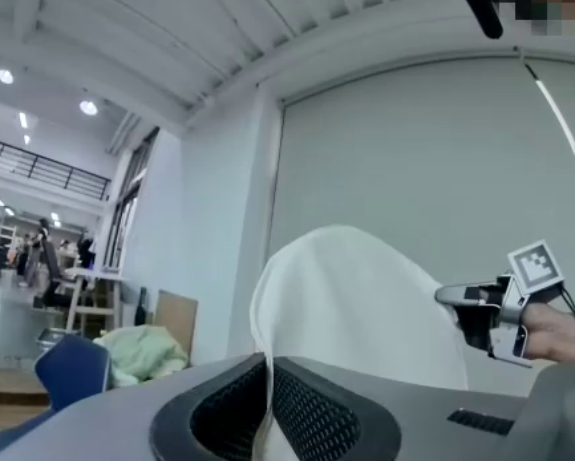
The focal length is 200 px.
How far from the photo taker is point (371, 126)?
1.029 metres

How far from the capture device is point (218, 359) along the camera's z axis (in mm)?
891

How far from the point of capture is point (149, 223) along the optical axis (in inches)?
74.49

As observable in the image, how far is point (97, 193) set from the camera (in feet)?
14.585

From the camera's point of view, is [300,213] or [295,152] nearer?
[300,213]

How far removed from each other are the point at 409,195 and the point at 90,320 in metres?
2.898

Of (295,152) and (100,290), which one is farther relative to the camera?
(100,290)

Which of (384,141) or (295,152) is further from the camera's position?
(295,152)

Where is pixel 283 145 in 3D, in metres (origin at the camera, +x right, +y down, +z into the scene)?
(-0.020, -0.588, 1.351)

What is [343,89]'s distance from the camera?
120.6 cm

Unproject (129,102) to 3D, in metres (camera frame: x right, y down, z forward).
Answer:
(-1.407, -1.245, 1.396)

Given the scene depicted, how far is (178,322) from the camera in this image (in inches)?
45.21

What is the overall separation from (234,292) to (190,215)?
0.785 m

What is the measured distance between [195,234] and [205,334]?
0.678 metres

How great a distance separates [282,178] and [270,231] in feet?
1.159

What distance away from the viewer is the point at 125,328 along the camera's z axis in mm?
759

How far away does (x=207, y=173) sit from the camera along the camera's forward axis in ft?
4.747

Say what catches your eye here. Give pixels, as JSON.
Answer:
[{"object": "white fabric", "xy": [267, 403]}]
